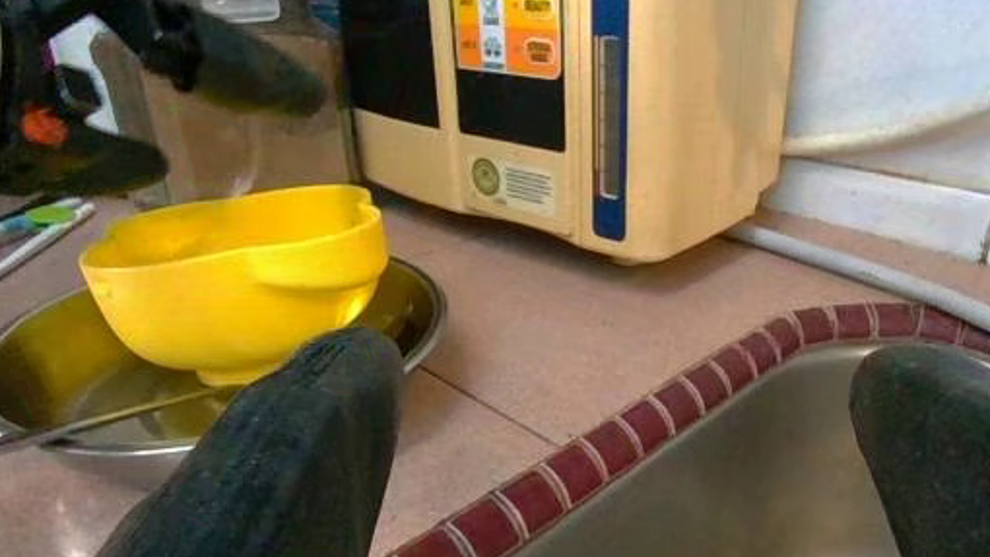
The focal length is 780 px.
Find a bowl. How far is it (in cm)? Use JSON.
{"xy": [210, 288], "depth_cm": 25.1}
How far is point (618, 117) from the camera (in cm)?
32.9
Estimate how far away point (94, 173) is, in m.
0.243
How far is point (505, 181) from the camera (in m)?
0.383
